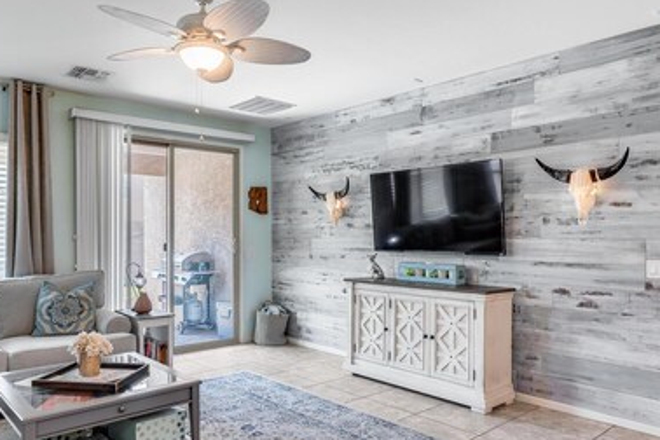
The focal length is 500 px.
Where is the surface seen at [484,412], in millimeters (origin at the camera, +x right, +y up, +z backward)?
(1107, -1413, -3730)

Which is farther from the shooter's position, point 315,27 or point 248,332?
point 248,332

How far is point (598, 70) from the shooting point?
3.76 metres

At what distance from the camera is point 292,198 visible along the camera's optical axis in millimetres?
6052

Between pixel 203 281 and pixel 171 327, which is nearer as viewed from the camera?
pixel 171 327

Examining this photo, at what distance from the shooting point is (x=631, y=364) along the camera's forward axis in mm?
3546

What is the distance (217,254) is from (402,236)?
2275mm

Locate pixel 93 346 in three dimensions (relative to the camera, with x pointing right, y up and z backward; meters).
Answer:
(-1.26, -0.67, -2.52)

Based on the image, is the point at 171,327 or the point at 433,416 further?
the point at 171,327

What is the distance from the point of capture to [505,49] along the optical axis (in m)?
3.87

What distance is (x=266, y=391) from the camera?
4.06 meters

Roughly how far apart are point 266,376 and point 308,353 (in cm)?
103

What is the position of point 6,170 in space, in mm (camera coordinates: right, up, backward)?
(-2886, 442, -4216)

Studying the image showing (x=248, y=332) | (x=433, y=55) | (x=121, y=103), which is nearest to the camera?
(x=433, y=55)

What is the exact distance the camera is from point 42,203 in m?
4.29

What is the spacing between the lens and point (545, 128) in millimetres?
3997

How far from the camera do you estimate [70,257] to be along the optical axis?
454 cm

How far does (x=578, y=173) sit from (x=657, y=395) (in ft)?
5.05

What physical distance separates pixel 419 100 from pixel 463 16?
1580mm

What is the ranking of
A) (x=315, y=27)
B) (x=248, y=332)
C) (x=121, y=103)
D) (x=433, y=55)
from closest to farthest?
(x=315, y=27)
(x=433, y=55)
(x=121, y=103)
(x=248, y=332)

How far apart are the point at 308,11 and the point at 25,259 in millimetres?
3150

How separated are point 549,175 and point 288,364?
2.92m

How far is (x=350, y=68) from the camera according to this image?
13.8 ft
